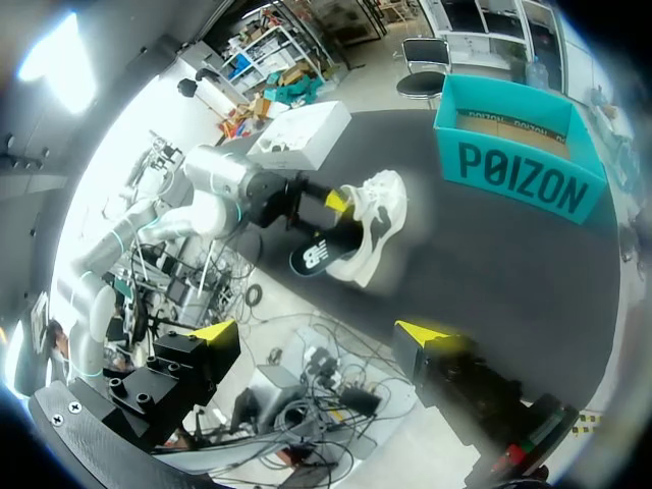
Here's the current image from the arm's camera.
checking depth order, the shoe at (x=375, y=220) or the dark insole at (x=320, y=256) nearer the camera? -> The dark insole
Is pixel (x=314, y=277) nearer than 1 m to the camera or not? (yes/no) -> Yes
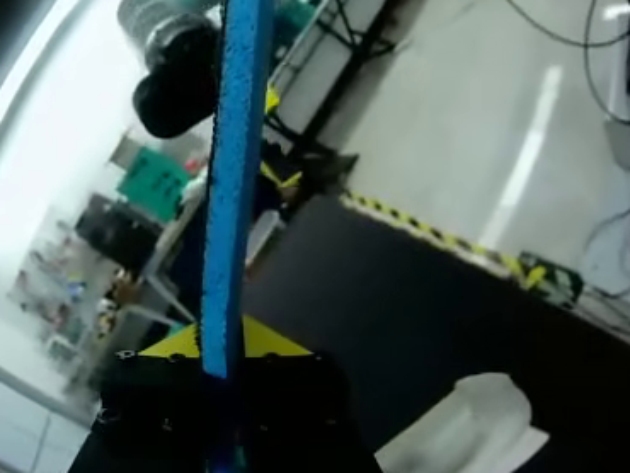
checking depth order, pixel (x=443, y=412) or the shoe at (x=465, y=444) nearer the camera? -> The shoe at (x=465, y=444)
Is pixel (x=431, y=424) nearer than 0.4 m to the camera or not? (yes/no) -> Yes
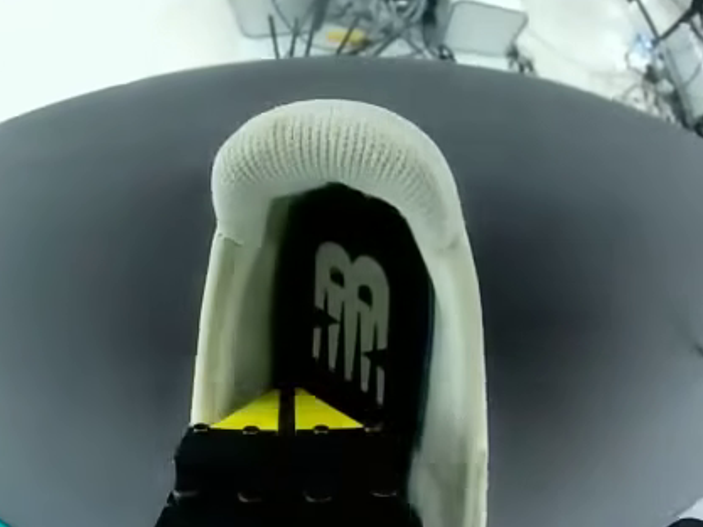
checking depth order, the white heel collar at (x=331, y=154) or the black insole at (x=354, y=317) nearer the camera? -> The white heel collar
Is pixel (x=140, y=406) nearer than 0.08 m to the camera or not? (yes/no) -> No
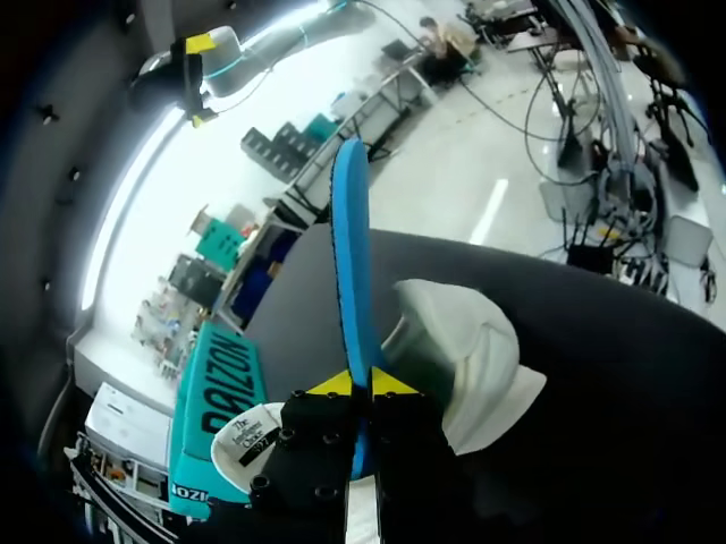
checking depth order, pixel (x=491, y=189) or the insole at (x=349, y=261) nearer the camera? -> The insole at (x=349, y=261)
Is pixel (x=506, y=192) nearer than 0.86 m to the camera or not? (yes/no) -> No
